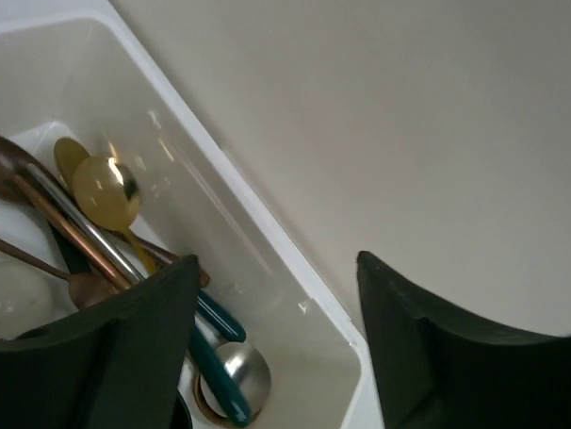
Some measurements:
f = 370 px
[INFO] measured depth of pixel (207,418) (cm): 24
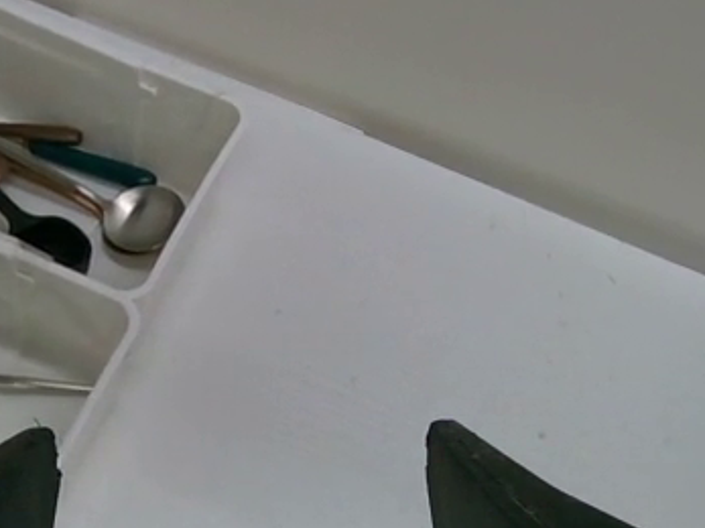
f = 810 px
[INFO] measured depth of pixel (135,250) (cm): 47
